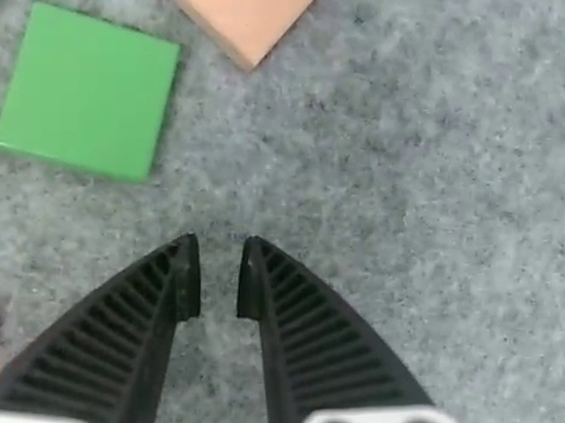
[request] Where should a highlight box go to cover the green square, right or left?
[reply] Left
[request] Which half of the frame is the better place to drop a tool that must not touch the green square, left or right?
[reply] Right
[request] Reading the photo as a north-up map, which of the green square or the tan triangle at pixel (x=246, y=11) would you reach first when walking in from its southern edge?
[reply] The green square
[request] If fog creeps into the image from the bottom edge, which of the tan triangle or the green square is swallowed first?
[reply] The green square
